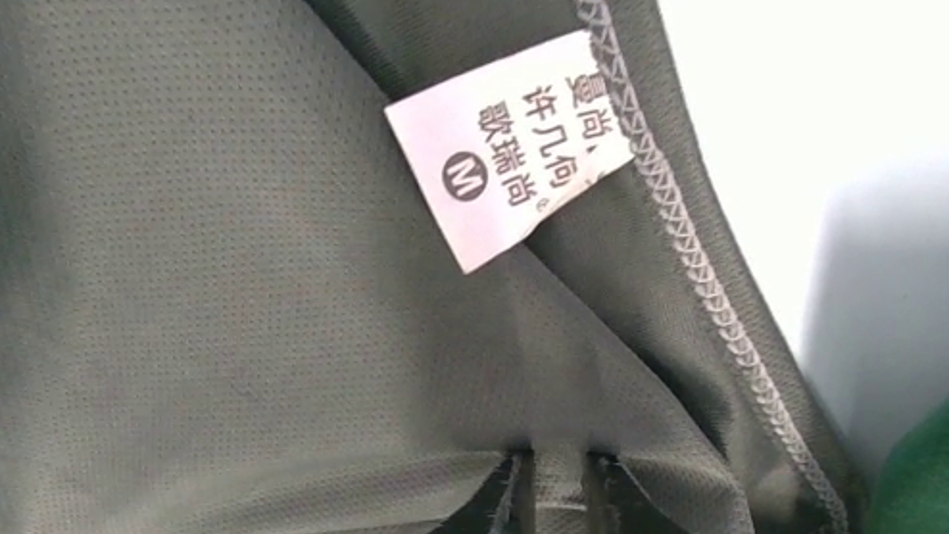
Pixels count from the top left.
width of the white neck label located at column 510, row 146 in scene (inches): 1.2
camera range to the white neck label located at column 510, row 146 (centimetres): 10.6
